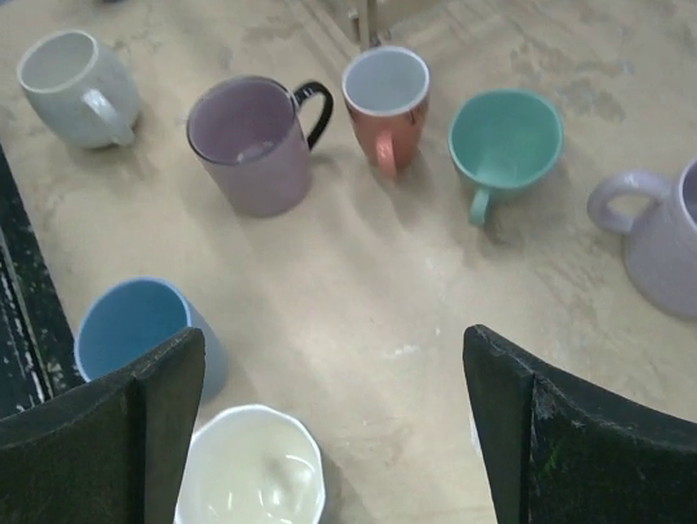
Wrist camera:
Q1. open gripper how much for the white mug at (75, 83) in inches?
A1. 3.6

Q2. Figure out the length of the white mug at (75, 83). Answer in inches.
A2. 5.2

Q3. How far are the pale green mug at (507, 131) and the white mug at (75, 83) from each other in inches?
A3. 15.0

